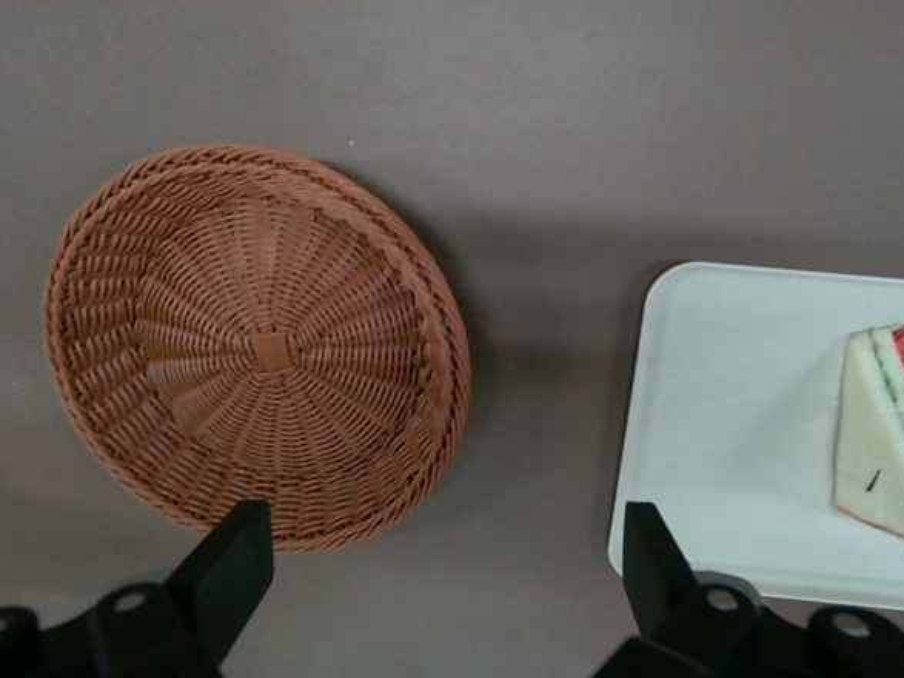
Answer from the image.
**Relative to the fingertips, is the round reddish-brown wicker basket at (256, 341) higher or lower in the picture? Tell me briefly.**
The round reddish-brown wicker basket at (256, 341) is higher in the picture.

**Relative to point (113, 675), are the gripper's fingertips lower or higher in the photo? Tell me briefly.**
In the photo, the gripper's fingertips appear higher than point (113, 675).

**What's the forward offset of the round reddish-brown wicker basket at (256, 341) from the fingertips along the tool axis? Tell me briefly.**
The round reddish-brown wicker basket at (256, 341) is 27.6 cm ahead.

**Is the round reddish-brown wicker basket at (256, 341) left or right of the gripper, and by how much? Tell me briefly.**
Just about 16.3 cm to the left.

